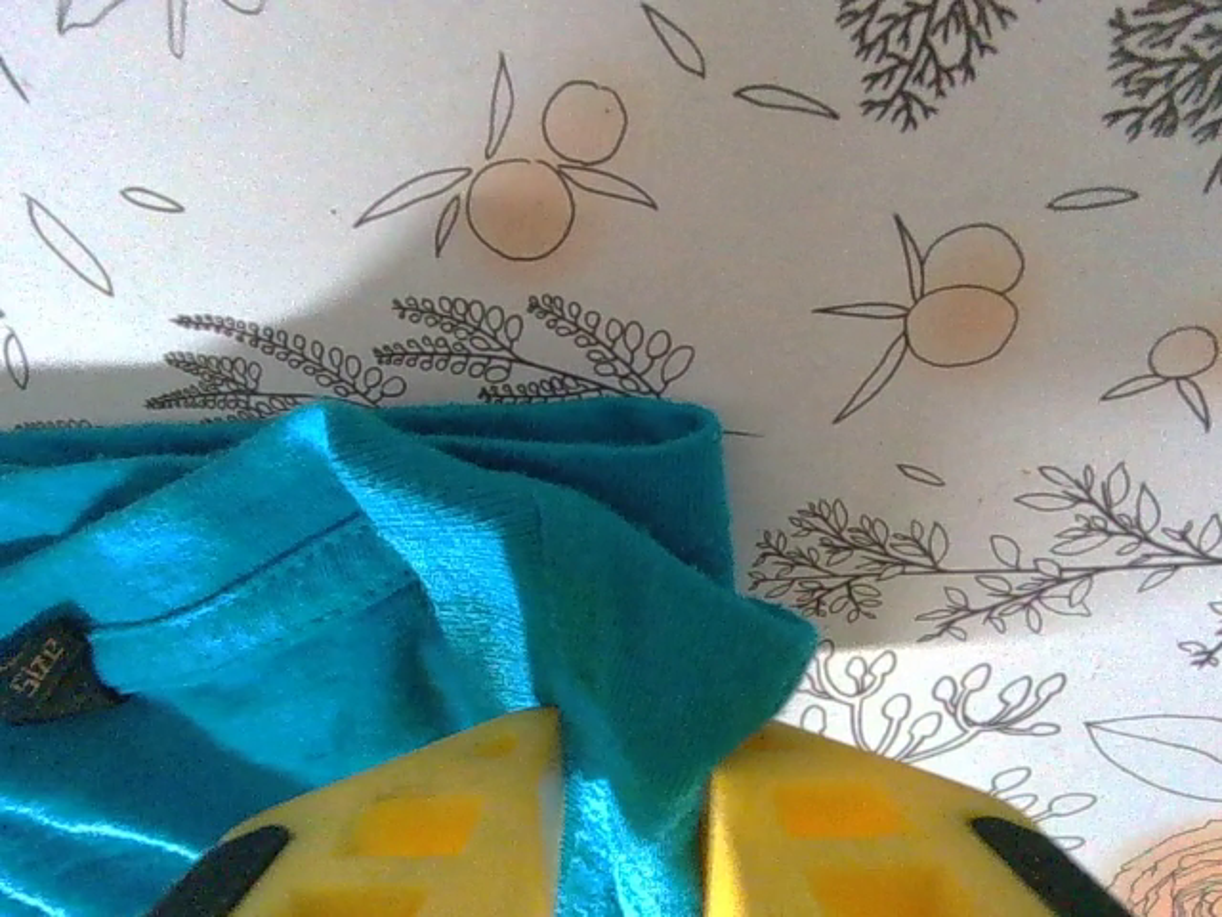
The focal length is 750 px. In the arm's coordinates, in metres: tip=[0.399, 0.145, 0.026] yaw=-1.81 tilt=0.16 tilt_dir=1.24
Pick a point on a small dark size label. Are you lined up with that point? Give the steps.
Small dark size label: pixel (41, 675)
Going straight down, the gripper lands at: (626, 742)
Gap right in the picture ≈ -0.078 m
Gap up in the picture ≈ 0.006 m
Picture right, in the arm's axes = (cos(yaw), sin(yaw)) = (cos(-1.81), sin(-1.81)) = (-0.237, -0.972)
Picture up, in the arm's axes = (-sin(yaw), cos(yaw)) = (0.972, -0.237)
Move = gap right × picture right + gap up × picture up = -0.078 × (-0.237, -0.972) + 0.006 × (0.972, -0.237) = (0.024, 0.074) m
New position = tip + move = (0.399, 0.145) + (0.024, 0.074) = (0.423, 0.219) m
Length of the move = √(0.024² + 0.074²) = 0.078 m
Lined up (within 0.02 m)? 0.078 ≥ 0.02, so no
